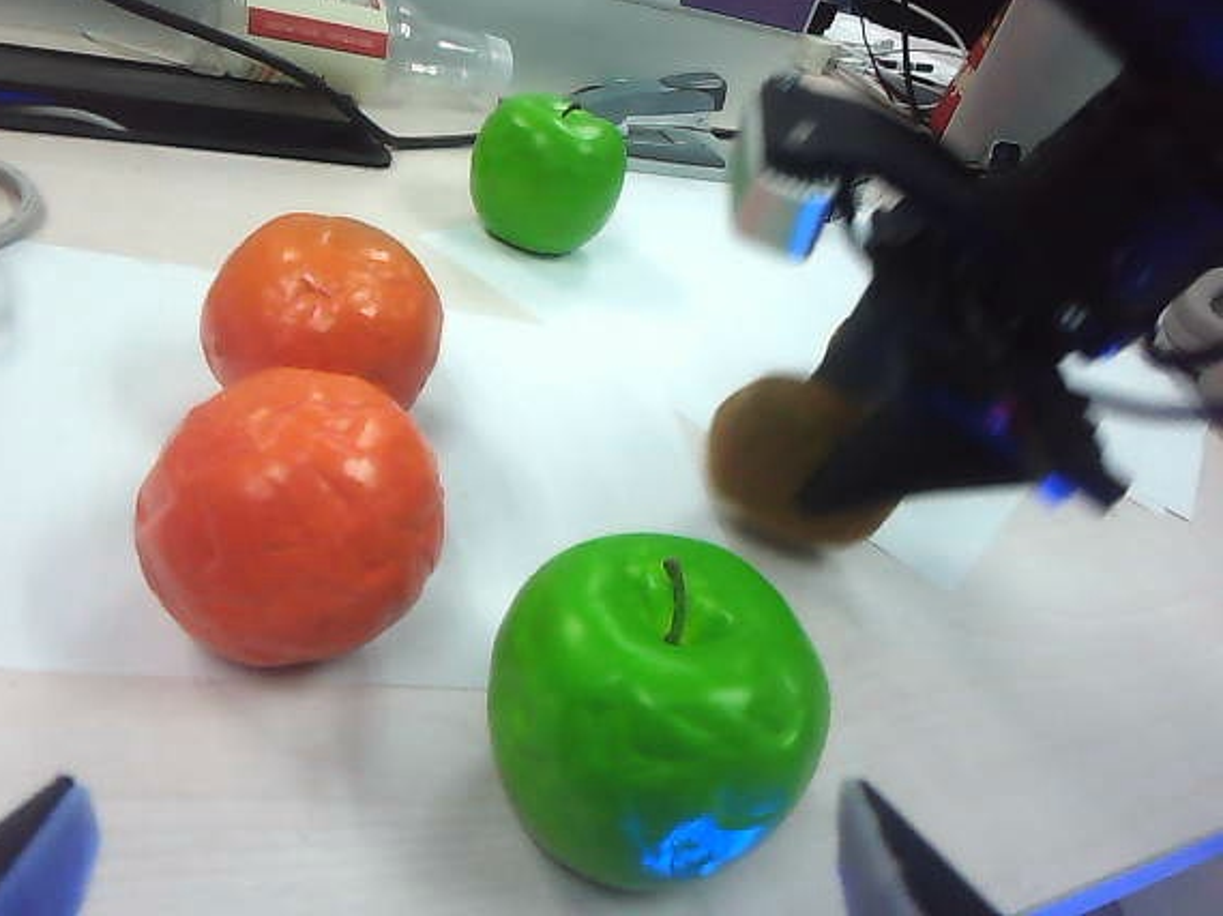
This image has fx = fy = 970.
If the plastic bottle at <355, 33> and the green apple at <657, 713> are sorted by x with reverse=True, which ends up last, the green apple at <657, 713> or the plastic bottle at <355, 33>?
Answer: The plastic bottle
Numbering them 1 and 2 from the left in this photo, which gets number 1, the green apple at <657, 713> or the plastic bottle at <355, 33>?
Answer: The plastic bottle
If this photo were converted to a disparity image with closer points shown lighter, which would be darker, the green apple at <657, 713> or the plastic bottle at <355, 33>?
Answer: The plastic bottle
